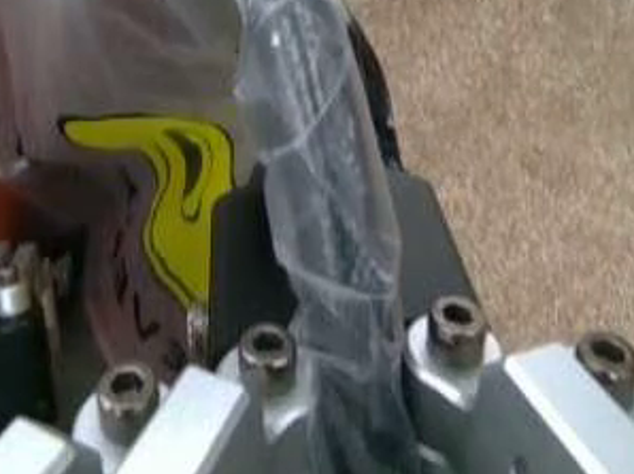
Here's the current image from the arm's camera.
[request] At what distance from the camera does the surface at (492, 171) appear? Use cm. Digits only.
[reply] 45.6
[request] how far away is the surface at (624, 266) from the camera in this shot
Use cm. Digits only.
[reply] 41.6
[request] What is the true 3D distance from the surface at (449, 134) to the surface at (492, 171)? Use cm. Digits only.
[reply] 3.4
